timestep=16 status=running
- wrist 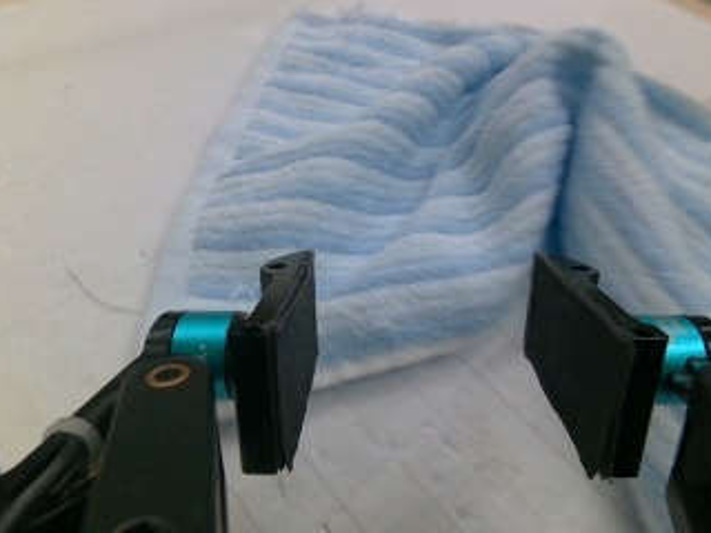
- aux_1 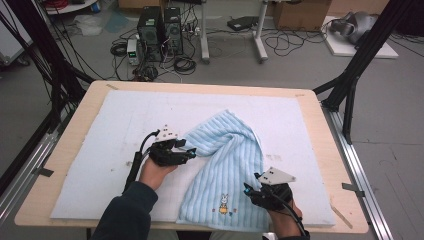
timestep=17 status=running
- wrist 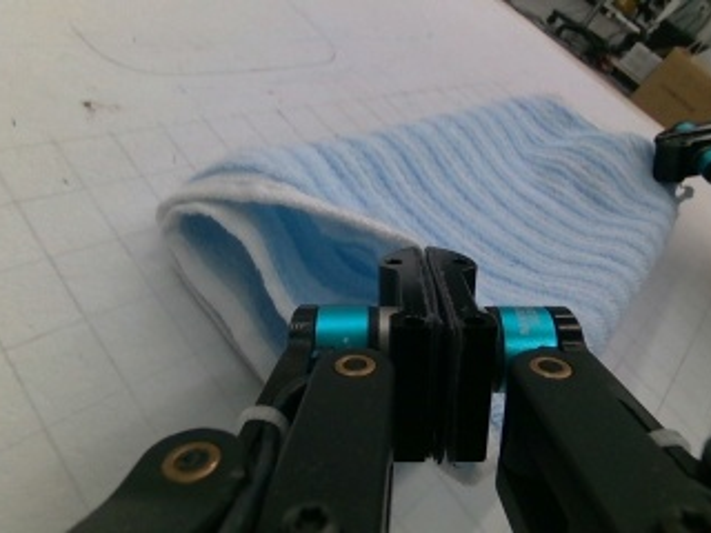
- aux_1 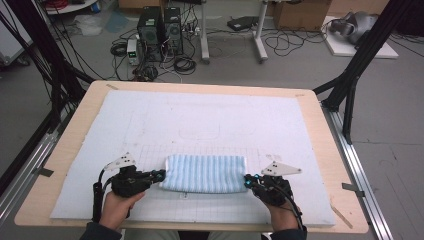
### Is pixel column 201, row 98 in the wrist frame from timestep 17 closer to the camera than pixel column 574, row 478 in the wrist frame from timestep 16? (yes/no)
No.

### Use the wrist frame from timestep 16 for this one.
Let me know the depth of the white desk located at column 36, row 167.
0.20 metres.

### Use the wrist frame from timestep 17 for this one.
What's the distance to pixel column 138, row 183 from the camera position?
0.18 metres.

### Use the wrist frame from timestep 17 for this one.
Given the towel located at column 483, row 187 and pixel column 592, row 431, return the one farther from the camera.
The towel located at column 483, row 187.

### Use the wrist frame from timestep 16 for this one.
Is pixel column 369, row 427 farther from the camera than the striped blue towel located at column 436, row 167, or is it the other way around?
The striped blue towel located at column 436, row 167.

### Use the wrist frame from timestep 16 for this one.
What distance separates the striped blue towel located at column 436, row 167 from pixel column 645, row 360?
0.15 metres.

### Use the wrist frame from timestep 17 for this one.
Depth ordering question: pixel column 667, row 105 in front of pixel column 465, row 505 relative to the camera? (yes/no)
No.

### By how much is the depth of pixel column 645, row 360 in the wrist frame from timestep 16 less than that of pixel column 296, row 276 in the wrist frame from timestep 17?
0.08 metres.

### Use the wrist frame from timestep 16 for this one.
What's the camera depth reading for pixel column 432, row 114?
0.22 metres.

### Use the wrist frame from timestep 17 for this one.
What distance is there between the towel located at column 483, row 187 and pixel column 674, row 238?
0.18 metres.

